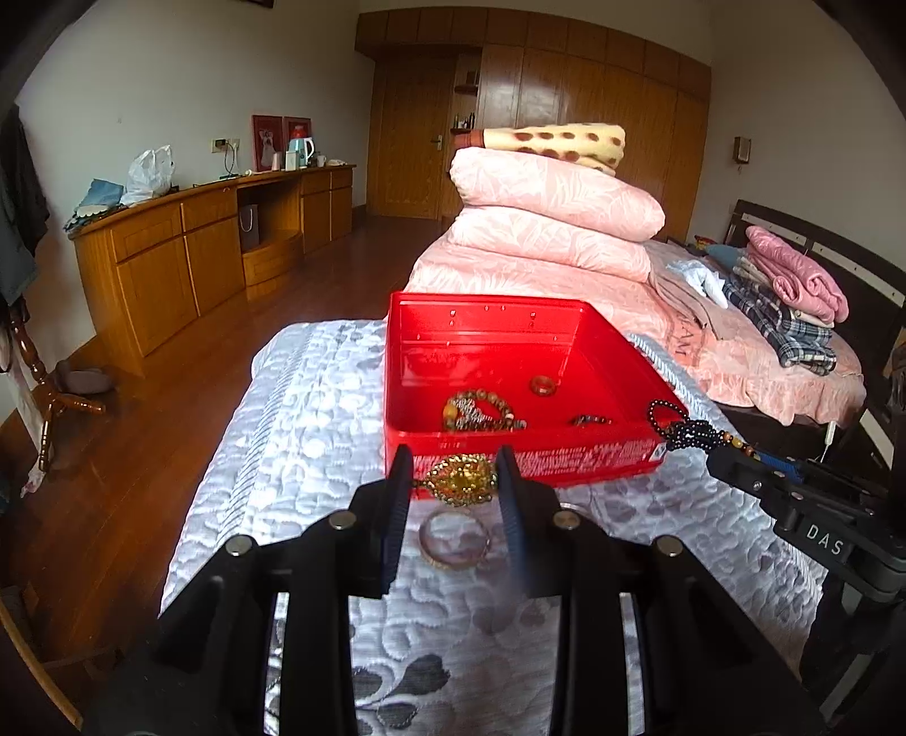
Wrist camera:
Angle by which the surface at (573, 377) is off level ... 2°
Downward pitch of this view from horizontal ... 33°
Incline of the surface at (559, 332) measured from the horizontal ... 88°
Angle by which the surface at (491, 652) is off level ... 0°
